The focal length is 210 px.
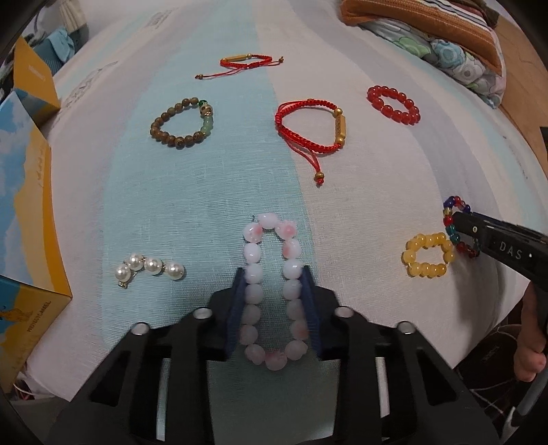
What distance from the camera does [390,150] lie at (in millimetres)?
162

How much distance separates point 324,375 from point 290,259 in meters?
0.07

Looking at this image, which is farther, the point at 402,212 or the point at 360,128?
the point at 360,128

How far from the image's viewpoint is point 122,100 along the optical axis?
178 millimetres

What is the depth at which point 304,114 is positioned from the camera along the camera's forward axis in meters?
0.16

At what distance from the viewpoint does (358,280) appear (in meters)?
0.12

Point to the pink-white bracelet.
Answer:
[271, 288]

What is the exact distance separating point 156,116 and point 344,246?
19.7 centimetres

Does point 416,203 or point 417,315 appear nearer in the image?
point 417,315

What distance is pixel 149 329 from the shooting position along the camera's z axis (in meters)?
0.06

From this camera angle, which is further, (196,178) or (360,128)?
(360,128)

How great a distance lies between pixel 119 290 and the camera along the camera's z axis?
10.2 cm

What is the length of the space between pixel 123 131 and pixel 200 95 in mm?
85

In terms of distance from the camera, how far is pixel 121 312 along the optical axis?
0.10m

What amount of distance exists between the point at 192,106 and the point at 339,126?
13.3 cm

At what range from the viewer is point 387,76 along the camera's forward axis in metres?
0.25

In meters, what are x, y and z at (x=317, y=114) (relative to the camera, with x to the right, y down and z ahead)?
(0.040, -0.097, 0.165)

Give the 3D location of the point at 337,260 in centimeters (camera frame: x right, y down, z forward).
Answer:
(3.9, 2.1, 12.1)
